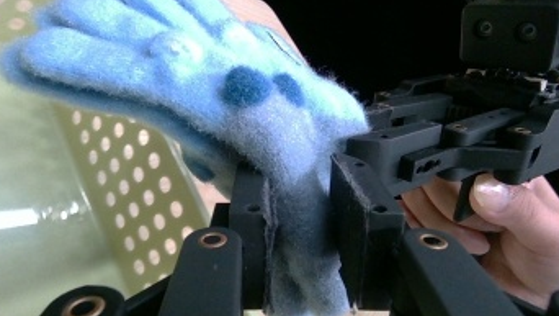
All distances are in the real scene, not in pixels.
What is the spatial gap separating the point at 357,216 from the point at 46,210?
0.21 metres

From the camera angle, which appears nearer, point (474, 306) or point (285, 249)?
point (474, 306)

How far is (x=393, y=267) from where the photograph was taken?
0.214ft

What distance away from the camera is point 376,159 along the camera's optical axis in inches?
4.70

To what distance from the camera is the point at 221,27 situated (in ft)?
0.33

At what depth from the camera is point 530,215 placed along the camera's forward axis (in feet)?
0.53

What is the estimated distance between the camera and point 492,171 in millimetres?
144

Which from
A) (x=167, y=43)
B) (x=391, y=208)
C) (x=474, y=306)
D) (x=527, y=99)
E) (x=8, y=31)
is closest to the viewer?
(x=474, y=306)

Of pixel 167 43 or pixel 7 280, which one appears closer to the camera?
pixel 167 43

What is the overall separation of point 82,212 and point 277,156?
0.617 ft

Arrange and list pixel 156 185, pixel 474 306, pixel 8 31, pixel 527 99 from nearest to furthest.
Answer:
pixel 474 306 → pixel 527 99 → pixel 156 185 → pixel 8 31

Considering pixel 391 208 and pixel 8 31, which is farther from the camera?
pixel 8 31

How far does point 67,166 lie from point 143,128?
2.81 inches

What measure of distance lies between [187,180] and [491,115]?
0.14 meters

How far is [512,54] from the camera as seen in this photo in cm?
17.1

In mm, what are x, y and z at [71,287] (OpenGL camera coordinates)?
(-117, -72, -193)

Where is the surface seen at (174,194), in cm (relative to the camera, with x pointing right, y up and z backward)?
(-5.7, -1.9, -19.0)

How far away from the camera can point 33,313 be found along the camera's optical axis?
176 millimetres

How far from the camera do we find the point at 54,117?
0.24 meters

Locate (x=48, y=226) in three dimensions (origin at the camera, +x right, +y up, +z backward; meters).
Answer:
(-0.134, -0.040, -0.201)

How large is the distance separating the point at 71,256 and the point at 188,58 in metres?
0.17

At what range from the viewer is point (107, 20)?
0.302ft

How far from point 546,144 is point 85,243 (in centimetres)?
24.1
